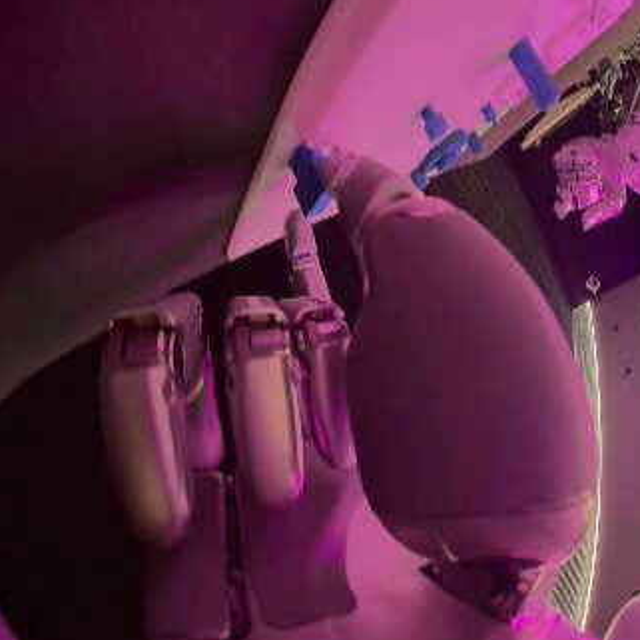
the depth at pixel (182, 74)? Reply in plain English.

Looking through the camera, pixel (182, 74) is about 0.062 metres away.

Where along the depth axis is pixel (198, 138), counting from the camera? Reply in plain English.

The depth of pixel (198, 138) is 0.089 metres.

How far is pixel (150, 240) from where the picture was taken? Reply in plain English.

The distance from the camera to pixel (150, 240) comes out to 0.123 metres.

